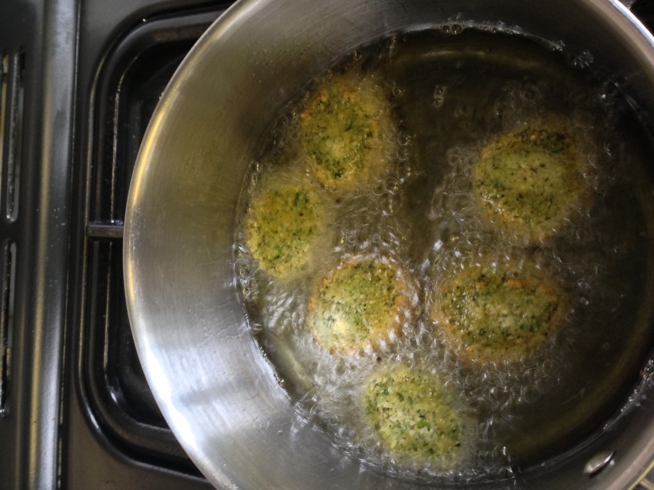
**Question:** Looking at this photo, what's the depth of the cast iron burner grate located at x=103, y=237 (inches)? Tell me briefly.
**Answer:** Somewhere near 14.8 in.

**Question:** How far away from the viewer does the falafel patty located at x=498, y=309 sit (inches)? Answer in a sentence.
**Answer:** The camera is 14.7 in from the falafel patty located at x=498, y=309.

**Question:** How far is the spot at x=131, y=258 from me, looking through this camera (inches)? Tell me briefly.
**Answer:** Roughly 13.4 in.

